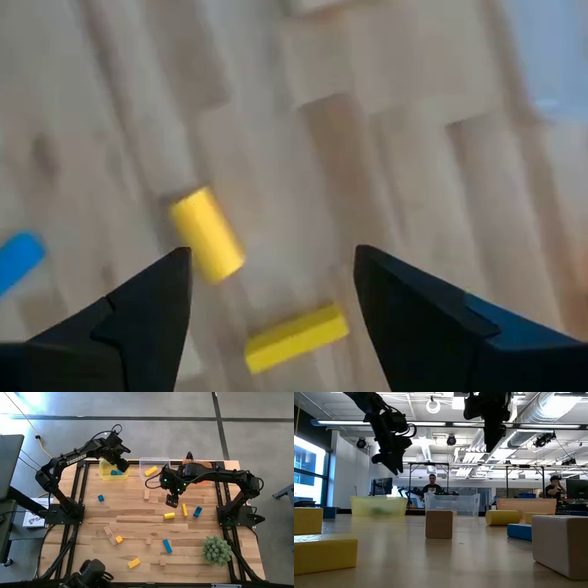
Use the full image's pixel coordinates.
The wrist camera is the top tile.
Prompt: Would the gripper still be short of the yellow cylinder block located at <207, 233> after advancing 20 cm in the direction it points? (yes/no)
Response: No

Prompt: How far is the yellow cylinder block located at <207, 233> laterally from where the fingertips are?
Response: It comes to 0.033 m left.

